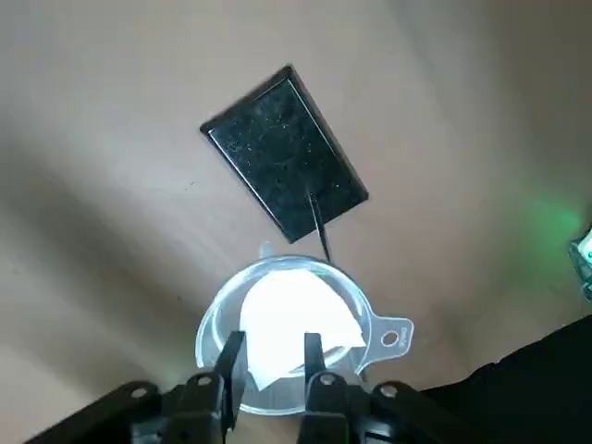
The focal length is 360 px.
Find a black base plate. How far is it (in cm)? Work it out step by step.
Location: (272, 136)
Edges: (245, 97), (331, 219)
Apparent span = sqrt((331 - 245)^2 + (219 - 97)^2) = 149 px
Physical span ≈ 20.0 cm
Depth = focal length * physical span / apparent span = 360 * 20.0 / 149 = 48.3 cm
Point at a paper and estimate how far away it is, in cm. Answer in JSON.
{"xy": [290, 302], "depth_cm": 16.6}
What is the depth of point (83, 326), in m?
0.581
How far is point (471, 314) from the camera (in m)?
0.649
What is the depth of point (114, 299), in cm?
56.0
